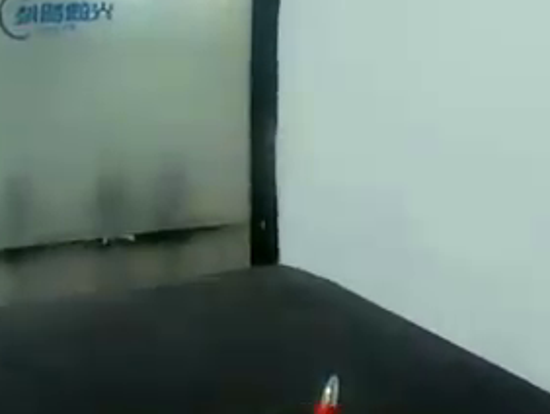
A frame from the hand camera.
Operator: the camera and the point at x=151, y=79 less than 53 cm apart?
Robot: No
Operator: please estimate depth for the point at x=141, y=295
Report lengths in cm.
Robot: 66.7 cm
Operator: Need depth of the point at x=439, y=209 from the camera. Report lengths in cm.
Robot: 48.5 cm
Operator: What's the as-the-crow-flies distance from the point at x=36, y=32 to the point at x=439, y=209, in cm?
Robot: 77.5 cm
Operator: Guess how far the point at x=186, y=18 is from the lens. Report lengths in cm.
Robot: 77.8 cm
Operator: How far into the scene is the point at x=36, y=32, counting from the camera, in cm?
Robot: 65.4 cm
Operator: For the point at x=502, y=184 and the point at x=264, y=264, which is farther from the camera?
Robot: The point at x=264, y=264
